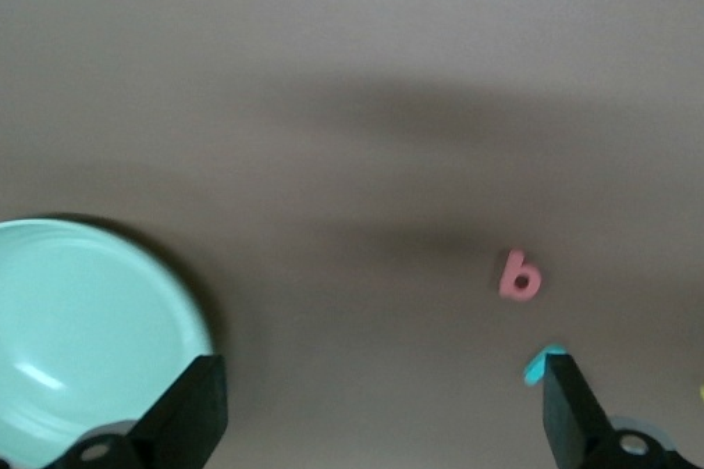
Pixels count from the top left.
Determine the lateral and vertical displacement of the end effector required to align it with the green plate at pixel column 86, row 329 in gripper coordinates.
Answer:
left by 0.228 m / down by 0.076 m
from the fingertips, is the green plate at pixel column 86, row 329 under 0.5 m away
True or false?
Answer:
true
